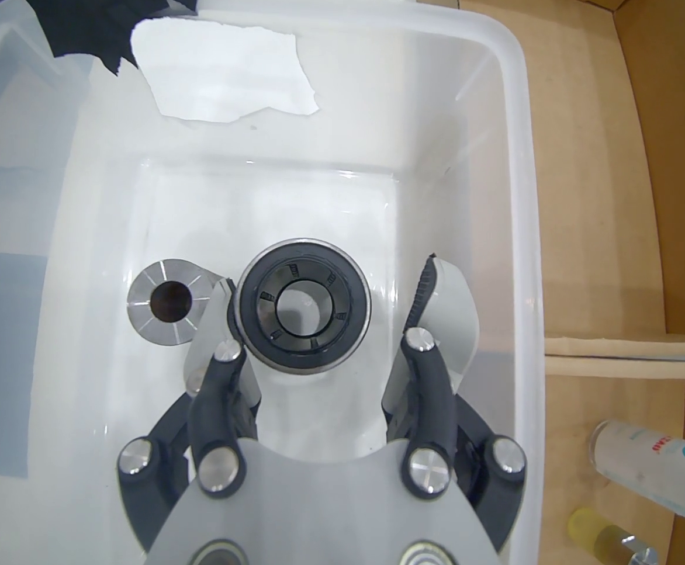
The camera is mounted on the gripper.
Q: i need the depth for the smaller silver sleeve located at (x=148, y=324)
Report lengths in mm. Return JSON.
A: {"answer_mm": 117}
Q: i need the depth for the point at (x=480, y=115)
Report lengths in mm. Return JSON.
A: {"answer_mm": 108}
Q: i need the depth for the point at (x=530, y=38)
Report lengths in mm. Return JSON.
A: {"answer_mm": 213}
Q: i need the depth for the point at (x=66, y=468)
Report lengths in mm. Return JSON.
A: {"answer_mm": 150}
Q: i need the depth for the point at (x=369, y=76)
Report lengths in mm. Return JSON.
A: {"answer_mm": 116}
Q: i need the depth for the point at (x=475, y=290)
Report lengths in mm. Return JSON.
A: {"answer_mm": 107}
